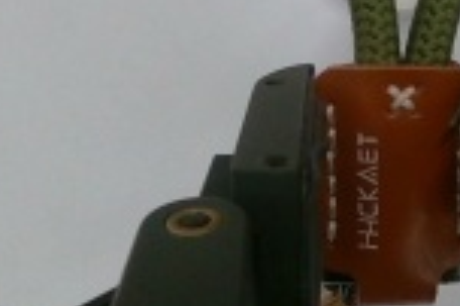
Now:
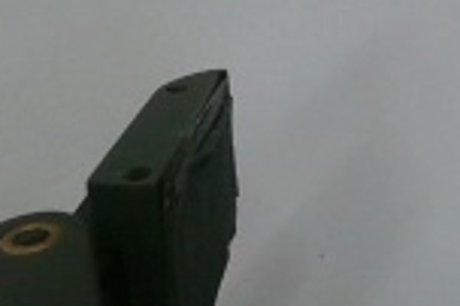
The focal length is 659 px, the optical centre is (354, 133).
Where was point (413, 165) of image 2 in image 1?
out of view
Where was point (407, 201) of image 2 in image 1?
out of view
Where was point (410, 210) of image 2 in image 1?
out of view
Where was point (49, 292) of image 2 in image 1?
on the gripper
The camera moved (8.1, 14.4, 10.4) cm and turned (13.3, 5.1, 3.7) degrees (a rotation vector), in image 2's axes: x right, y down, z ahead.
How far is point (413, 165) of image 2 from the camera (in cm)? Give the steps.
Same point in image 1: out of view, so can't triangulate
Estimated depth ≈ 16.4 cm
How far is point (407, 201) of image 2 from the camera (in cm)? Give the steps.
Same point in image 1: out of view, so can't triangulate
Estimated depth ≈ 16.1 cm
